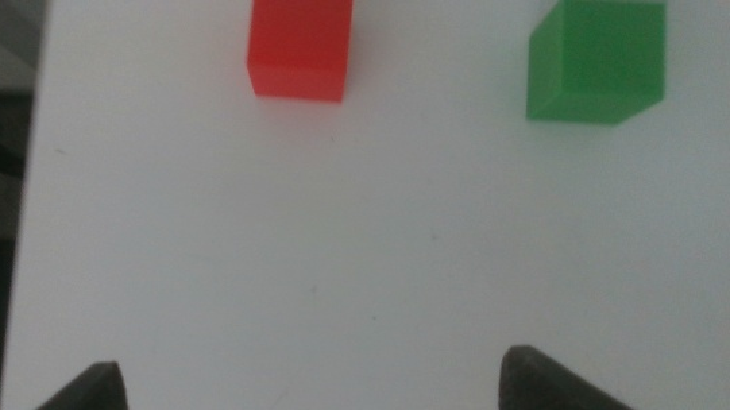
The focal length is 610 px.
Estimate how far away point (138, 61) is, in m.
0.35
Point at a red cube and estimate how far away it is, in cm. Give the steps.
Position in the image: (298, 50)
Opposite edges: (249, 44), (348, 52)
Size in pixels = sqrt((348 - 249)**2 + (52 - 44)**2) = 99 px
Actual size ~ 4.7 cm
Depth = focal length * actual size / size in pixels = 610 * 4.7 / 99 = 29.0 cm
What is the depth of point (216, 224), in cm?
33.7
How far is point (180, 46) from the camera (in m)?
0.35
